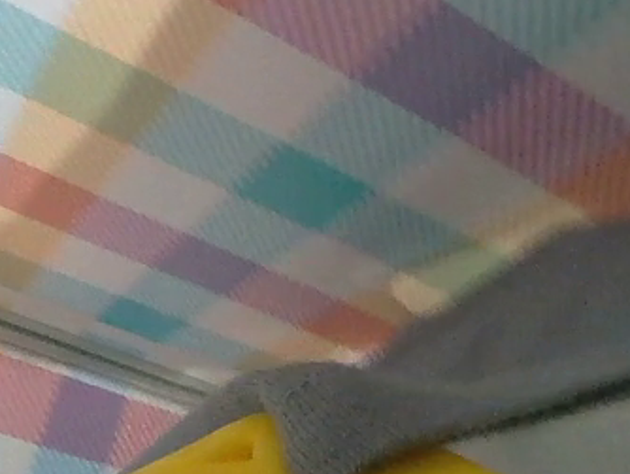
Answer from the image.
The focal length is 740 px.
Query: What's the distance from my viewpoint to the surface at (200, 276)?
Result: approximately 752 millimetres
Query: How far from the camera would you say the surface at (289, 140) is?
Result: approximately 550 millimetres
Query: What's the extra depth of the surface at (212, 310) beyond the surface at (51, 135)?
Result: approximately 230 millimetres
Query: Report the point-to-point distance between the surface at (289, 140) and the surface at (212, 310).
Result: approximately 317 millimetres
Query: farther from camera: the surface at (595, 76) or the surface at (219, 125)?
Result: the surface at (219, 125)
Query: How far is the surface at (200, 276) away from the surface at (219, 125)?
Result: approximately 243 millimetres
Query: How far from the camera would you say the surface at (461, 140) is?
Result: approximately 525 millimetres
Query: Give the 3D distance separating the surface at (461, 140) and the surface at (595, 76).
Result: approximately 102 millimetres
